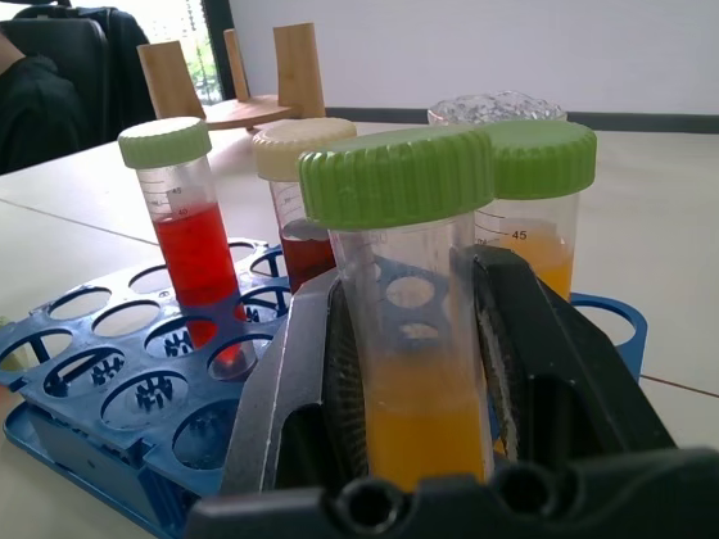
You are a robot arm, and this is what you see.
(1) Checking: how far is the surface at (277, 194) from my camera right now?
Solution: In camera coordinates, the surface at (277, 194) has a depth of 17.5cm.
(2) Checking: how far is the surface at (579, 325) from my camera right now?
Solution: In camera coordinates, the surface at (579, 325) has a depth of 7.5cm.
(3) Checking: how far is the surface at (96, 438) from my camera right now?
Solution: In camera coordinates, the surface at (96, 438) has a depth of 15.8cm.
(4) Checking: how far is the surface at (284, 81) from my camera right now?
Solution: In camera coordinates, the surface at (284, 81) has a depth of 61.0cm.
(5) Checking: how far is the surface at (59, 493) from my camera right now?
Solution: In camera coordinates, the surface at (59, 493) has a depth of 19.7cm.
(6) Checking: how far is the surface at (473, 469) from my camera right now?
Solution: In camera coordinates, the surface at (473, 469) has a depth of 10.5cm.
